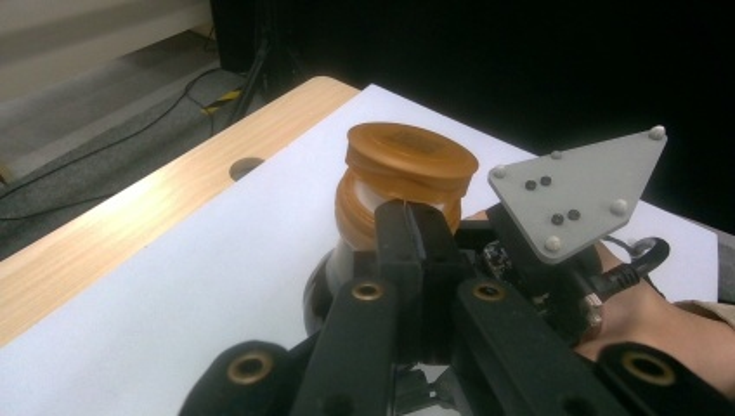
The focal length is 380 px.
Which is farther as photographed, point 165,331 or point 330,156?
point 330,156

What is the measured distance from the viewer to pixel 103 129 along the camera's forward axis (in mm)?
1443

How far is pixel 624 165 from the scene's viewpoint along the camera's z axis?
0.149 meters

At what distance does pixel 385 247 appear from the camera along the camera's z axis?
0.281 feet

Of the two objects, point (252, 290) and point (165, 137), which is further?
point (165, 137)

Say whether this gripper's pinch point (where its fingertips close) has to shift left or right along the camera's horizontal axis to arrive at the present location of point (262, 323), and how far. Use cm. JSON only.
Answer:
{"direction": "left", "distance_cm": 10.0}

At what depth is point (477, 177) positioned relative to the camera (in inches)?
19.10

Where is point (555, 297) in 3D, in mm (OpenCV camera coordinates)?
(78, 37, 156)

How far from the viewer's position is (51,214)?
3.831ft

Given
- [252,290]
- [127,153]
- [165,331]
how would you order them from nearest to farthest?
1. [165,331]
2. [252,290]
3. [127,153]

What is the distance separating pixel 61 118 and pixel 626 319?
1.872m

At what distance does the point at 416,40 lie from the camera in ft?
3.401

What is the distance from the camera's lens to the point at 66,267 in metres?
0.357

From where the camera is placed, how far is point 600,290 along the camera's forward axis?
0.137 metres

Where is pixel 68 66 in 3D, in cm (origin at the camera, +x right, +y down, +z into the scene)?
(-98.9, -46.8, 123.2)

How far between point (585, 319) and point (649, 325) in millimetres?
55

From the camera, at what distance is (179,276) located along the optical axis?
1.125ft

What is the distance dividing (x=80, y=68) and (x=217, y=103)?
49.3cm

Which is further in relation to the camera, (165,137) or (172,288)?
(165,137)

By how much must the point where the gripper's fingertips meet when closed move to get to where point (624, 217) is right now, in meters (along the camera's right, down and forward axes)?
(0.084, -0.004, 0.023)

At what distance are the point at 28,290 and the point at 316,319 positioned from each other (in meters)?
0.333

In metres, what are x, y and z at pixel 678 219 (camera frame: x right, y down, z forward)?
(0.394, 0.014, 0.473)

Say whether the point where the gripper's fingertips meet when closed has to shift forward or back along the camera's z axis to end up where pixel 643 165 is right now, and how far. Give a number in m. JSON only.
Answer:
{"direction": "forward", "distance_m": 0.034}

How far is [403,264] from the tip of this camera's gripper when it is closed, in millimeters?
34

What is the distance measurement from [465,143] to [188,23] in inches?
60.24

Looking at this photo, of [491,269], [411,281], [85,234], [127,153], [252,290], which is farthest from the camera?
[127,153]

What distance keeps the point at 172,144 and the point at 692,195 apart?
1.639 m
